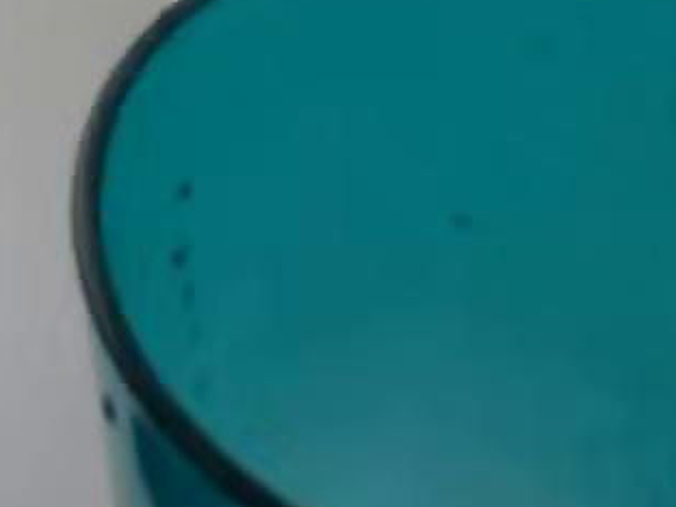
the spot at x=37, y=310 depth value:
20.5 cm
viewer distance to the spot at x=24, y=211:
21.8 cm
the spot at x=63, y=44 camera range:
24.4 cm
the spot at x=20, y=92-the spot at x=59, y=412 closer to camera:
The spot at x=59, y=412
range to the spot at x=18, y=215:
21.7 cm
the spot at x=24, y=211–the spot at x=59, y=412 distance:
4.0 cm
